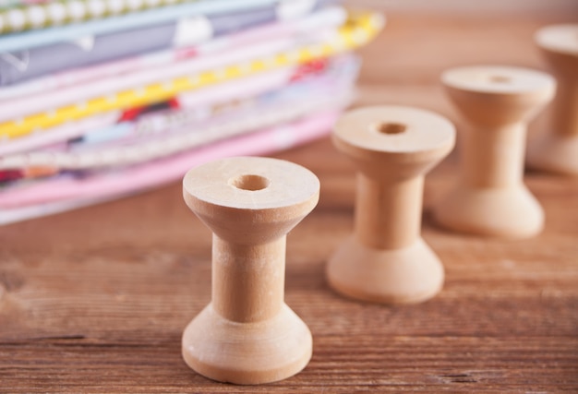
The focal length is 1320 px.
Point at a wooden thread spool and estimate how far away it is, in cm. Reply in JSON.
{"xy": [248, 269], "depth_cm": 28.6}
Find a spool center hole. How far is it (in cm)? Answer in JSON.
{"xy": [249, 182], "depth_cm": 29.2}
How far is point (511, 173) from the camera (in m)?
0.37
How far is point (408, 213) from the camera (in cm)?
32.5
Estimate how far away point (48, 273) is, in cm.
33.2
